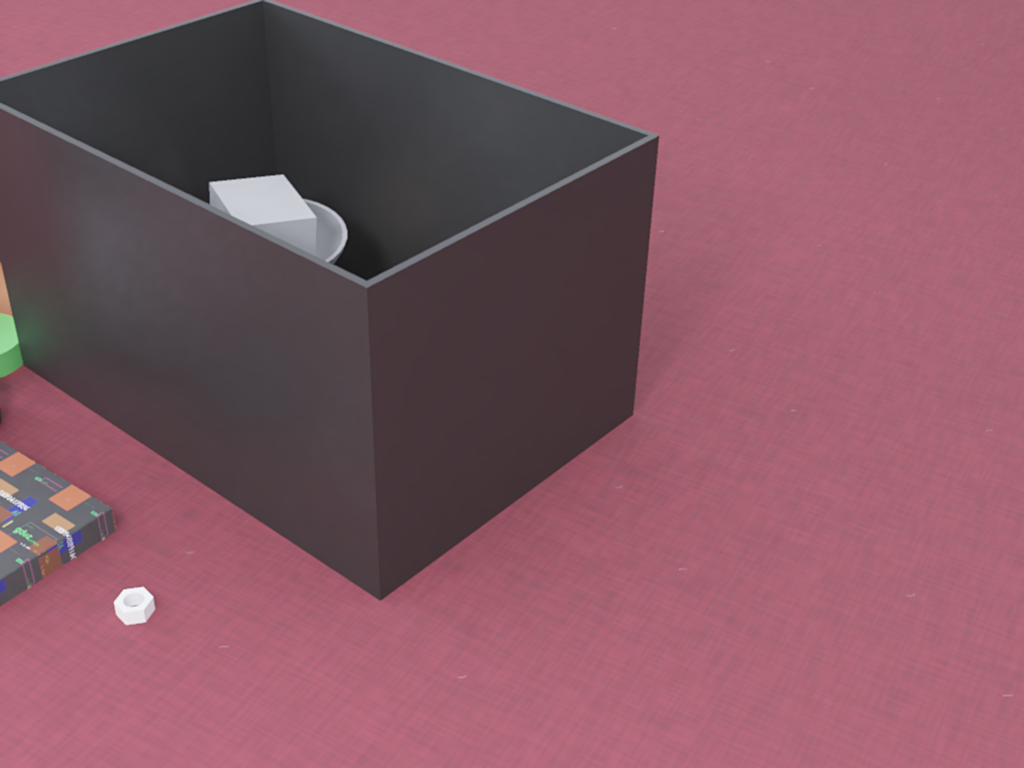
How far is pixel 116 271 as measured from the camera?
2.788ft

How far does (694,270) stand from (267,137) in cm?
37.8

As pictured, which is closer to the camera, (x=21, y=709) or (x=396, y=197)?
(x=21, y=709)

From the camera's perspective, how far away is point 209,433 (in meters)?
0.860

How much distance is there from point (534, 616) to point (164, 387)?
11.31 inches

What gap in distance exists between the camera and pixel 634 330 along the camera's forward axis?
36.41 inches

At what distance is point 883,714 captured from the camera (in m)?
0.744

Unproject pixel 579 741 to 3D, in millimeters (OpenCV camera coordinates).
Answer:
(37, 194, 723)

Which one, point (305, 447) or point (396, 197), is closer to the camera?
point (305, 447)

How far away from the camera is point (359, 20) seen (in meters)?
1.646

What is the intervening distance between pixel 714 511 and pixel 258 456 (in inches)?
11.82

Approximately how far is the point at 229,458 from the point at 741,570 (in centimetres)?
33.4

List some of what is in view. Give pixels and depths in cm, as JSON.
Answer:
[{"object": "nut", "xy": [132, 600], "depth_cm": 79.8}]

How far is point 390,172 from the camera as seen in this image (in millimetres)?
1029

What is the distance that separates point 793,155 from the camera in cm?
135.1

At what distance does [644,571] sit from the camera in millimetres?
836

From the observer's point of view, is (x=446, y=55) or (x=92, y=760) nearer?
(x=92, y=760)

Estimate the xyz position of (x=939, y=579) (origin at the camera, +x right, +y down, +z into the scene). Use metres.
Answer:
(0.268, 0.123, 0.836)
